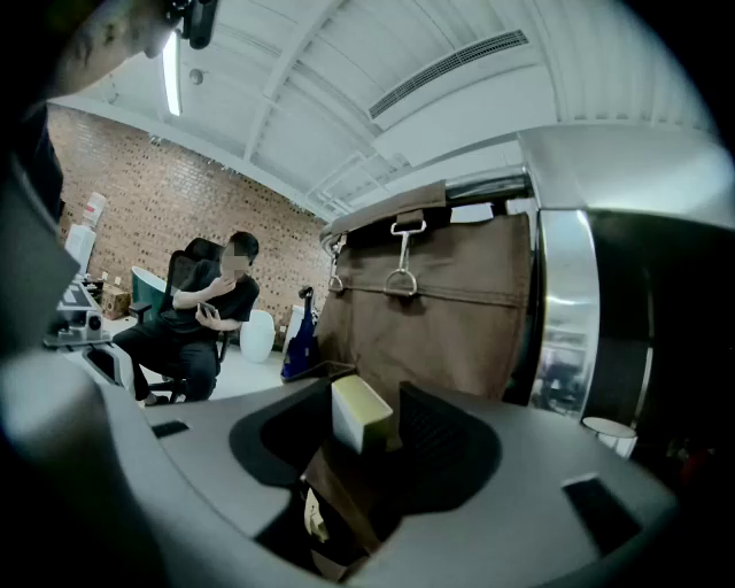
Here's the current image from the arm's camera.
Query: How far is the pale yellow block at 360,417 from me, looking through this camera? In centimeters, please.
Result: about 7.2 cm
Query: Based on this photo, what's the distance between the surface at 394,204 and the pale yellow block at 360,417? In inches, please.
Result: about 6.3 in
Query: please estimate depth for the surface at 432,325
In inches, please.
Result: about 4.7 in
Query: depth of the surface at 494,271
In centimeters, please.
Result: about 9.6 cm
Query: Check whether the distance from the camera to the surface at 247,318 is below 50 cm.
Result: no
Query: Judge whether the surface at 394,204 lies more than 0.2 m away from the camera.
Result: no
